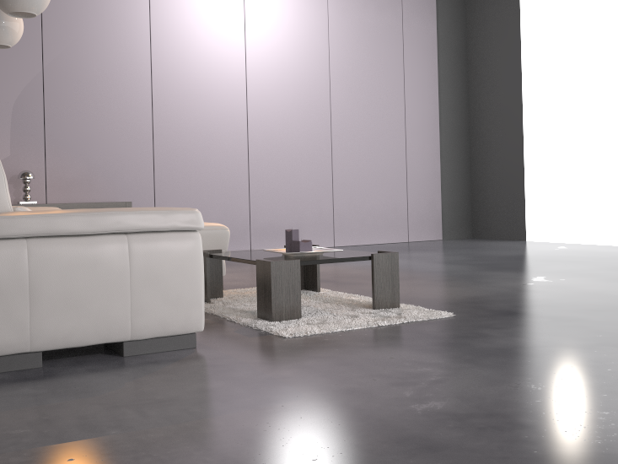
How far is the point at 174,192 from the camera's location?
7179mm

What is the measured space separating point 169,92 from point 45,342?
490cm

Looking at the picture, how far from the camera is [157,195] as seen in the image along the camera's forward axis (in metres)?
7.09

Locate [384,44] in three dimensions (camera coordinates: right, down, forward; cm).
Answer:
(86, -212, 837)

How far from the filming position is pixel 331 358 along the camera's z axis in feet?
8.64

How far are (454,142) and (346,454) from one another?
300 inches

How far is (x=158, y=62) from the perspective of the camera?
23.1ft

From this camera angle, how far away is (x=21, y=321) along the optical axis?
8.21 ft

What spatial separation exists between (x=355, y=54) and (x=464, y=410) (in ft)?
21.8

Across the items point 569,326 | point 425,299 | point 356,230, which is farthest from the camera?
point 356,230

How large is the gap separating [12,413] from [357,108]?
21.6ft

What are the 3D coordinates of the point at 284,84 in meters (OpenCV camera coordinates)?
(-0.26, -1.54, 7.74)

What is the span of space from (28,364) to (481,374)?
59.3 inches

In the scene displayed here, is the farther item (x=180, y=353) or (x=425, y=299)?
(x=425, y=299)

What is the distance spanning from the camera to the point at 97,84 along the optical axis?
22.2 ft

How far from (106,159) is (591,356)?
5.23 m

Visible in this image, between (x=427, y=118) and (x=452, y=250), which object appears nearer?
(x=452, y=250)

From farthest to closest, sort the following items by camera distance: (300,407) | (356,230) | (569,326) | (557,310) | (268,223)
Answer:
(356,230)
(268,223)
(557,310)
(569,326)
(300,407)

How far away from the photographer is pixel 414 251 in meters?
7.22

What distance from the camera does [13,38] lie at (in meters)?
4.58

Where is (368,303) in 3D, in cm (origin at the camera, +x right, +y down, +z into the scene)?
(30, 36, 382)

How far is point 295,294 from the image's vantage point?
3371 millimetres
